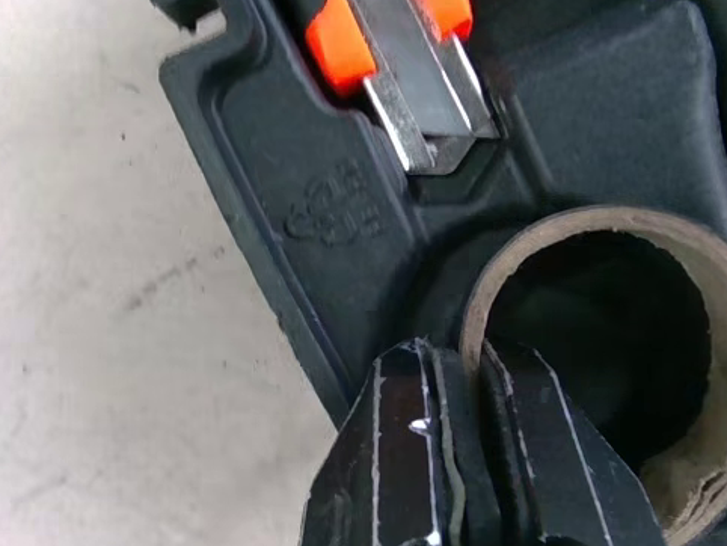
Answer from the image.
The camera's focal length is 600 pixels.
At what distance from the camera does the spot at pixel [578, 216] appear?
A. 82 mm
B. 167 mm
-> A.
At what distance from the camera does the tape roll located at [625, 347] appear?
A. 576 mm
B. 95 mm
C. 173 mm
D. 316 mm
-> B.
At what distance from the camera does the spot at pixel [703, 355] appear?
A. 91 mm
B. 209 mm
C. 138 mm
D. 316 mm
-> A.
